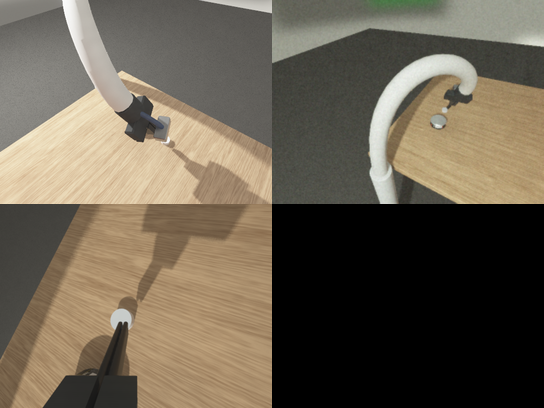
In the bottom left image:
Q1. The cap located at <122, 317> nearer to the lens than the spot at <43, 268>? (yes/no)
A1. yes

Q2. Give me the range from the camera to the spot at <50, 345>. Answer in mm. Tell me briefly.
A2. The camera is separated from the spot at <50, 345> by 183 millimetres.

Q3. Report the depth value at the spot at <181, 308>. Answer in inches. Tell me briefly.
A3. From the viewpoint of this photo, the spot at <181, 308> is 5.5 inches away.

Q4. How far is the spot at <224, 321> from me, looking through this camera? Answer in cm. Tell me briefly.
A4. The camera sees the spot at <224, 321> at a depth of 12.6 centimetres.

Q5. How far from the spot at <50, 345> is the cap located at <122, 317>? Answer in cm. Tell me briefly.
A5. The cap located at <122, 317> and the spot at <50, 345> sit about 15.1 centimetres from each other.

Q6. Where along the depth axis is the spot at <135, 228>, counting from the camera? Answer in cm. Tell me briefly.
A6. Along the camera's viewing axis, the spot at <135, 228> is 18.5 centimetres out.

